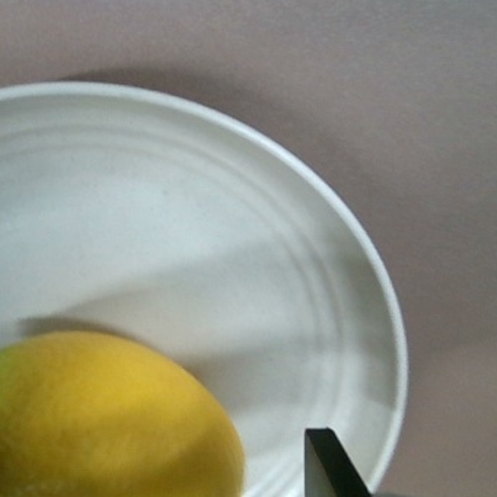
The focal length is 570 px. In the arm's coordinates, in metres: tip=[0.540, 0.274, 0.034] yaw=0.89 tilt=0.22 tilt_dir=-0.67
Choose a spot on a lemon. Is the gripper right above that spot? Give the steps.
Lemon: pixel (101, 449)
Going straight down, the gripper lands at: (139, 437)
Error right in the image ~ -0.008 m
Error up in the image ~ 0.012 m (measured parallel to the ground, though from here the point appears below the landing spot)
Image right, in the arm's axes = (cos(yaw), sin(yaw)) = (cos(0.89), sin(0.89)) = (0.629, 0.777)
Image up, in the arm's axes = (-sin(yaw), cos(yaw)) = (-0.777, 0.629)
Move = error right * image right + error up * image up = -0.008 * (0.629, 0.777) + 0.012 * (-0.777, 0.629) = (-0.014, 0.001) m
New position = tip + move = (0.540, 0.274) + (-0.014, 0.001) = (0.526, 0.275) m
Length of the move = sqrt((-0.014)**2 + 0.001**2) = 0.014 m
Lined up (within 0.02 m)? 0.014 < 0.02, so yes
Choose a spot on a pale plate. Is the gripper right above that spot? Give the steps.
Pale plate: pixel (143, 187)
Going straight down, the gripper lands at: (139, 437)
Error right in the image ~ 0.002 m
Error up in the image ~ 0.066 m
Image right, in the arm's axes = (cos(yaw), sin(yaw)) = (cos(0.89), sin(0.89)) = (0.629, 0.777)
Image up, in the arm's axes = (-sin(yaw), cos(yaw)) = (-0.777, 0.629)
Move = error right * image right + error up * image up = 0.002 * (0.629, 0.777) + 0.066 * (-0.777, 0.629) = (-0.050, 0.043) m
New position = tip + move = (0.540, 0.274) + (-0.050, 0.043) = (0.490, 0.317) m
Length of the move = sqrt((-0.050)**2 + 0.043**2) = 0.066 m
Lined up (within 0.02 m)? 0.066 >= 0.02, so no
